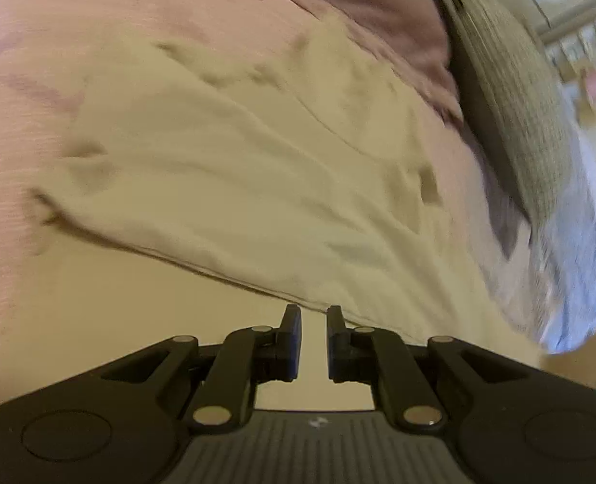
The distance from the camera to the spot at pixel [310, 101] is 0.325m.
Between the spot at pixel [362, 85] and the spot at pixel [199, 477], the greater distance from the camera belongs to the spot at pixel [362, 85].
The spot at pixel [246, 387] lies at roughly 0.074m from the camera.
How much farther the spot at pixel [519, 314] is than the spot at pixel [323, 222] from the camera: 0.264m.
The camera's distance to the spot at pixel [96, 28] comes out to 0.205m.
